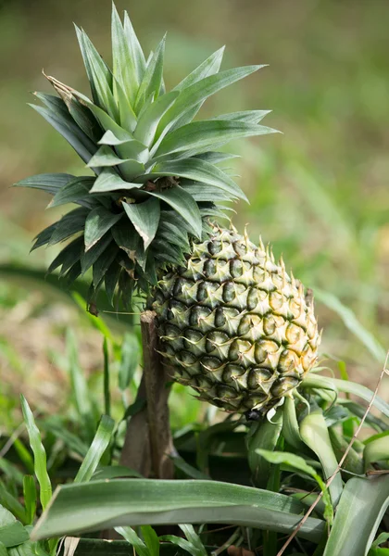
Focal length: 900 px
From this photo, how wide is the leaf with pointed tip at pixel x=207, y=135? approx. 0.8 inches
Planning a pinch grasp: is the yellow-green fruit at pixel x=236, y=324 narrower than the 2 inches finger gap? no
